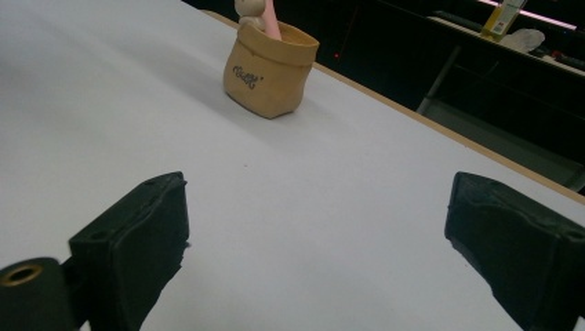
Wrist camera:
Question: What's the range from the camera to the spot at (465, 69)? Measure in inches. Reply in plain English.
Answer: Close to 57.4 inches.

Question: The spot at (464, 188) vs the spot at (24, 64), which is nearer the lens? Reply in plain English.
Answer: That's the spot at (464, 188).

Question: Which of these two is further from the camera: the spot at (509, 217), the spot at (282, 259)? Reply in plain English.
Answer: The spot at (282, 259) is the more distant one.

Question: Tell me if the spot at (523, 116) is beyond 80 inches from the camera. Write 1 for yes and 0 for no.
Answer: 0

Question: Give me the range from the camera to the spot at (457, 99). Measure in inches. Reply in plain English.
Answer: The depth is 61.9 inches.

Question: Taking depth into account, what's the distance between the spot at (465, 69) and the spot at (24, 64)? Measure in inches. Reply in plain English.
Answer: My estimate is 65.3 inches.

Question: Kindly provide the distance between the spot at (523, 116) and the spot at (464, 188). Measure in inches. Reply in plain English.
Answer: approx 68.0 inches

